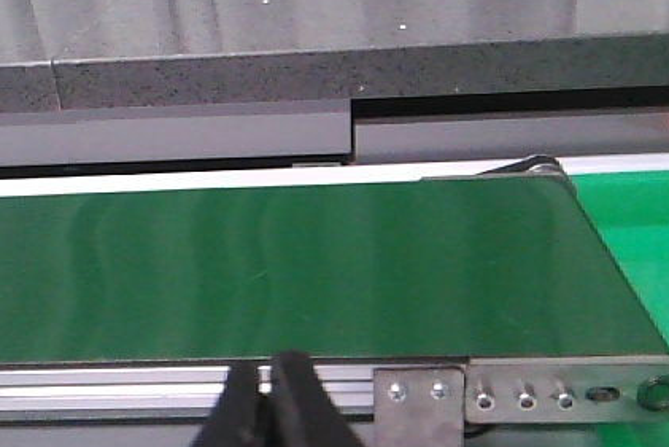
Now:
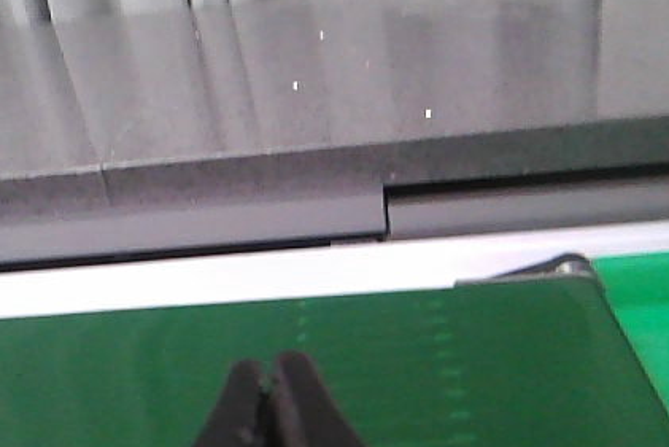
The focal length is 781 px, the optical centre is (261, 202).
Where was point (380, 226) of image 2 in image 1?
[345, 148]
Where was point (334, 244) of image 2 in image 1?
[296, 165]
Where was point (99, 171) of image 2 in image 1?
[49, 65]
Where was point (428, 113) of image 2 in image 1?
[402, 26]
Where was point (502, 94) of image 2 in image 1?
[479, 13]
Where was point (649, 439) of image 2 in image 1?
[620, 320]
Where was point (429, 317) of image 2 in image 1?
[393, 208]
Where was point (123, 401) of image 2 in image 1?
[57, 277]
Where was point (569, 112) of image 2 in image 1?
[548, 29]
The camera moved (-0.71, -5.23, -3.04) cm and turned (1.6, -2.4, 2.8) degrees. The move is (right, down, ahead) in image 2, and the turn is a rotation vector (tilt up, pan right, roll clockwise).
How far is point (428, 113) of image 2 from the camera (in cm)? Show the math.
In image 1: (402, 26)
Lens distortion: small
Corrected for the turn = (402, 26) rotated by (-1.6, 2.4, -2.8) degrees = (427, 40)
Disparity in y = 40 - 113 = -73 px
Pixels from centre = 40 - 202 = -162 px
Depth = (focal length * move down - pixels from centre * move ahead) / disparity = (781 * (-5.23) - (-162) * (-3.04)) / (-73) = (-4084.63 - 492.48) / (-73) = -4577.11 / (-73) = 62.7 cm
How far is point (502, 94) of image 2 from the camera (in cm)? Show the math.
In image 1: (479, 13)
Lens distortion: small
Corrected for the turn = (479, 13) rotated by (-1.6, 2.4, -2.8) degrees = (504, 22)
Disparity in y = 22 - 94 = -72 px
Pixels from centre = 22 - 202 = -180 px
Depth = (focal length * move down - pixels from centre * move ahead) / disparity = (781 * (-5.23) - (-180) * (-3.04)) / (-72) = (-4084.63 - 547.2) / (-72) = -4631.83 / (-72) = 64.3 cm
